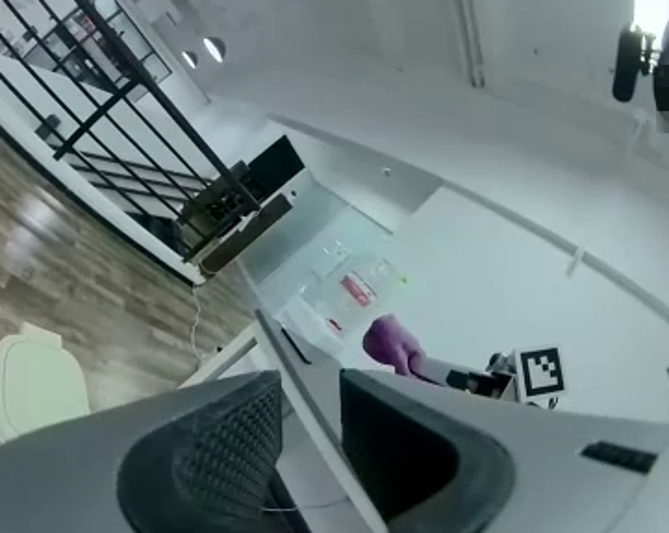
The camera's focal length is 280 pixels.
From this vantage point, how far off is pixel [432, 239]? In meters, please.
I'd say 1.780 m.
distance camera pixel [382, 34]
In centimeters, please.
The depth is 270.4 cm.
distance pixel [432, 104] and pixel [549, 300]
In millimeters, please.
Just about 2156 mm.
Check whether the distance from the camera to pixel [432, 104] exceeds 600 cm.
no
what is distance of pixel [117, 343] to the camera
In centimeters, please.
Depth: 116.6 cm.
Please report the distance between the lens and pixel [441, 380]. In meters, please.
I'd say 0.332 m.
